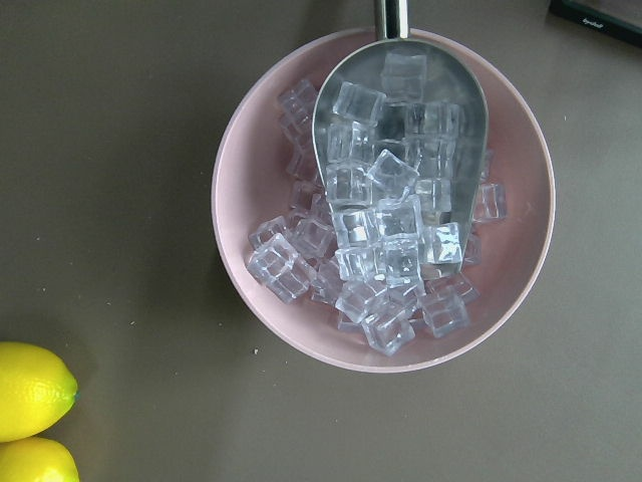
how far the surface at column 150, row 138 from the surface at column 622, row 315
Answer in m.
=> roughly 0.404 m
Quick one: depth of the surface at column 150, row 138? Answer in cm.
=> roughly 36.4 cm
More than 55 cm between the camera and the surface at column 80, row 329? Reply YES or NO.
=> NO
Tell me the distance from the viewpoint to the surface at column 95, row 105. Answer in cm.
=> roughly 36.3 cm
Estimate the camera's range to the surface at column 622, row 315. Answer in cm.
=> roughly 37.6 cm
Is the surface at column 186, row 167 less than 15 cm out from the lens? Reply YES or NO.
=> NO
